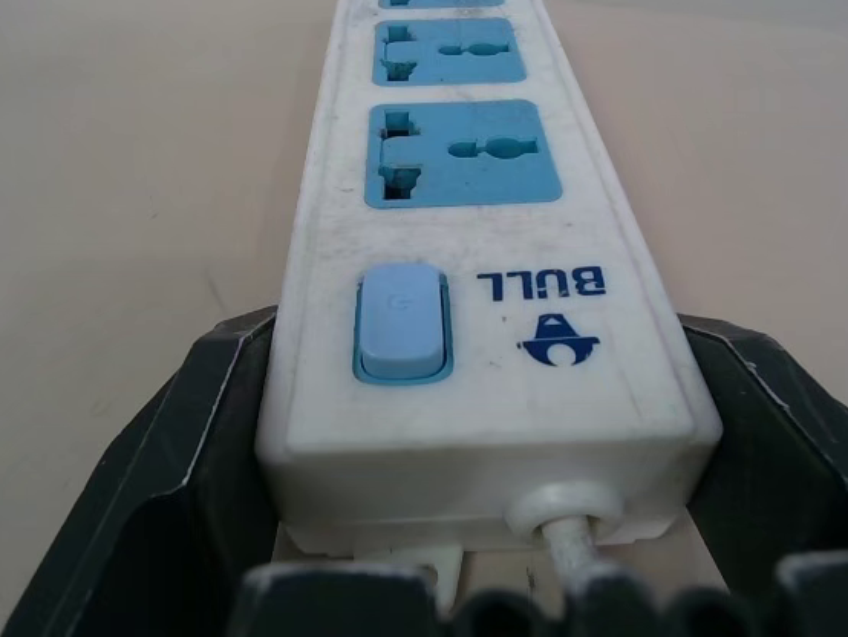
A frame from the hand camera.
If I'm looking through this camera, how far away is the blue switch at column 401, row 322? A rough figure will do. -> 8 centimeters
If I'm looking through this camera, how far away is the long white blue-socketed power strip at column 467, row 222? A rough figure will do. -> 9 centimeters
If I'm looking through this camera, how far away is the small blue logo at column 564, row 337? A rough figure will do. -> 8 centimeters
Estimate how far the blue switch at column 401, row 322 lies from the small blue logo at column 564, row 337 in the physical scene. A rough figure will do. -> 2 centimeters
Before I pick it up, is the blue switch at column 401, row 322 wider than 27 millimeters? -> No
